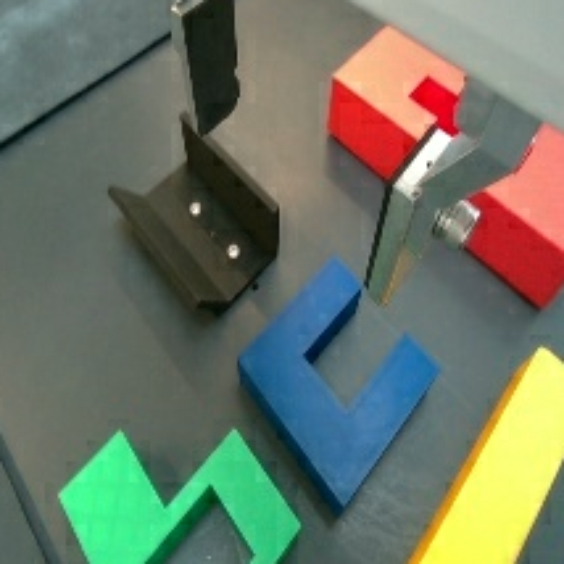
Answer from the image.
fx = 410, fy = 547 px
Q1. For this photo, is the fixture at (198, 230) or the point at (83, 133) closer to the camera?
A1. The fixture at (198, 230)

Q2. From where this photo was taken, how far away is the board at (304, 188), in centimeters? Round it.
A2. 39 cm

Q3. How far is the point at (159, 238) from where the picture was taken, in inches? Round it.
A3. 13 in

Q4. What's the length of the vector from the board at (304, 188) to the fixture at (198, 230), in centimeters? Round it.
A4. 11 cm

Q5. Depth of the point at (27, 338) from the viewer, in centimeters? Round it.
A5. 32 cm

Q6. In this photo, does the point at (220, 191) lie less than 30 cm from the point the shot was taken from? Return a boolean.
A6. False

